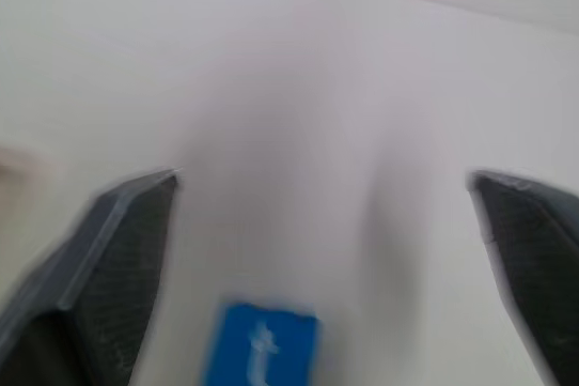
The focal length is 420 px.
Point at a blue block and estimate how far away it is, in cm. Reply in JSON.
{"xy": [262, 359], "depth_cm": 12.2}
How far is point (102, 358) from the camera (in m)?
0.061
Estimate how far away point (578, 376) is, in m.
0.065
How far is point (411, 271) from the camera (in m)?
0.146
